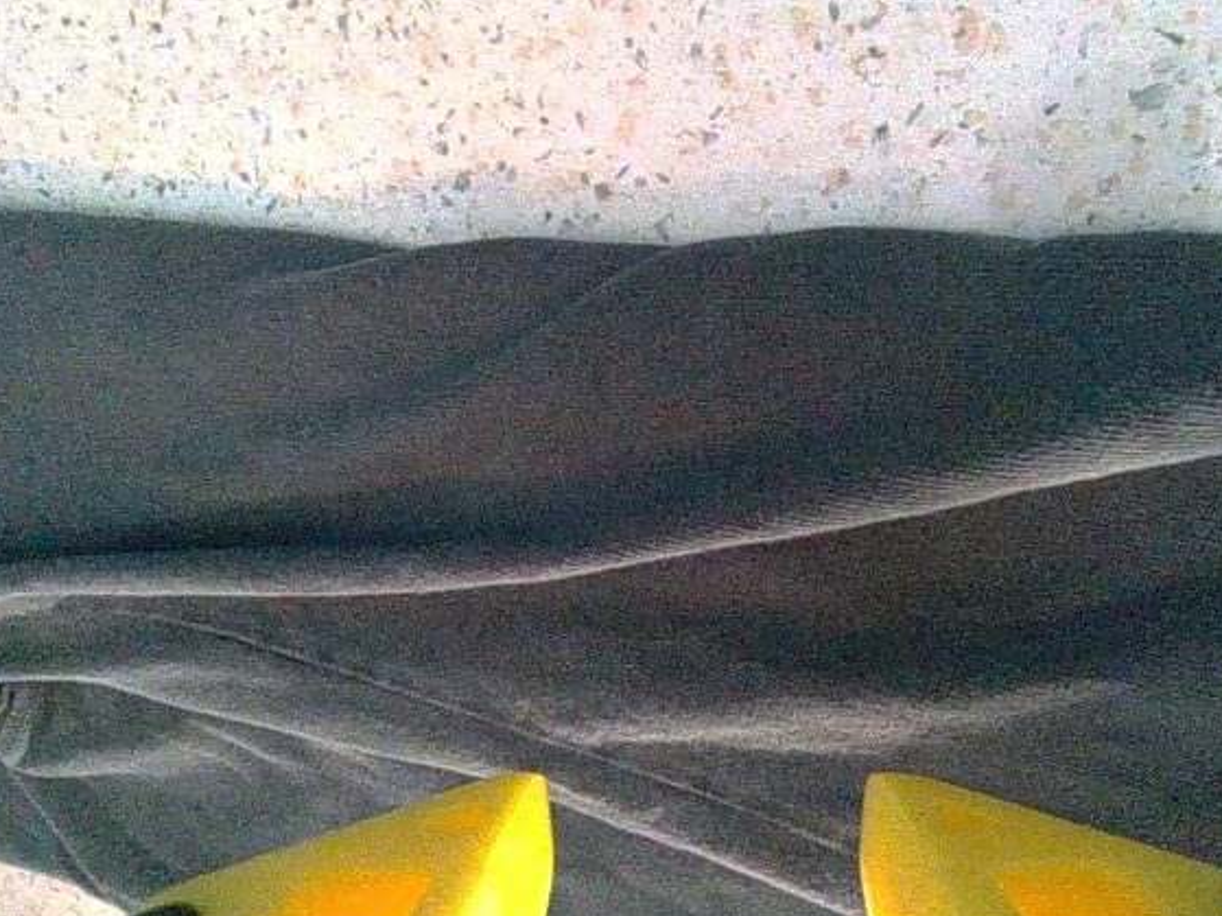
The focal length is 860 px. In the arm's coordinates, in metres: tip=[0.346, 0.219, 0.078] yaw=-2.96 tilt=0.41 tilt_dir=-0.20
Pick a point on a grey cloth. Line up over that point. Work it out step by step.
Grey cloth: at (711, 532)
Spot straight below the gripper: (829, 609)
Gap right in the image ≈ -0.019 m
Gap up in the image ≈ 0.014 m
Image right, in the arm's axes = (cos(yaw), sin(yaw)) = (cos(-2.96), sin(-2.96)) = (-0.984, -0.181)
Image up, in the arm's axes = (-sin(yaw), cos(yaw)) = (0.181, -0.984)
Move = gap right × image right + gap up × image up = -0.019 × (-0.984, -0.181) + 0.014 × (0.181, -0.984) = (0.021, -0.010) m
Goal = tip + move = (0.346, 0.219) + (0.021, -0.010) = (0.367, 0.209) m
Distance to move = √(0.021² + (-0.010)²) = 0.023 m
Lined up before the move (within 0.02 m)? 0.023 ≥ 0.02, so no
